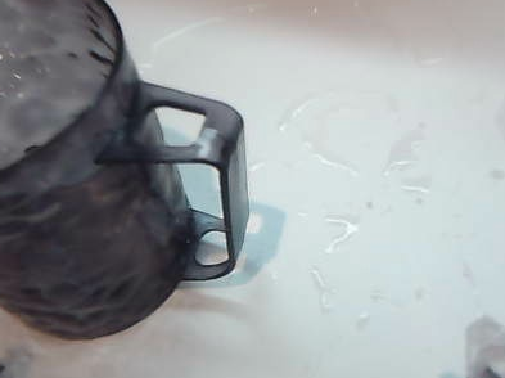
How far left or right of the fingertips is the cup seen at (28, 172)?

Left by 5.1 centimetres

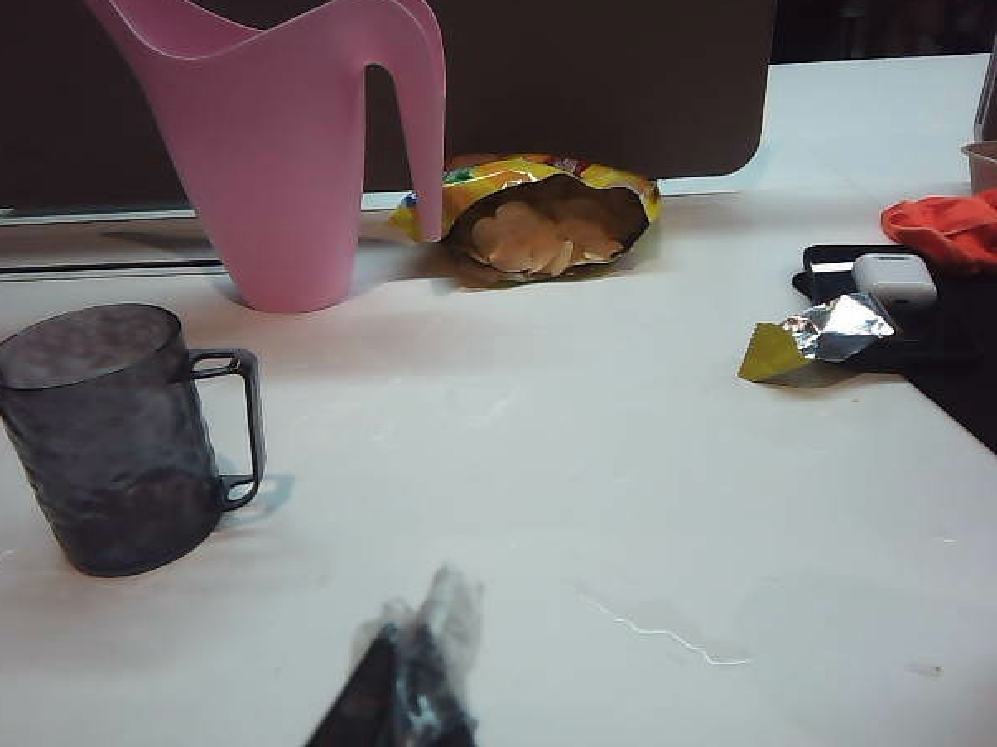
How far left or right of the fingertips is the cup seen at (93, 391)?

Left by 14.2 centimetres

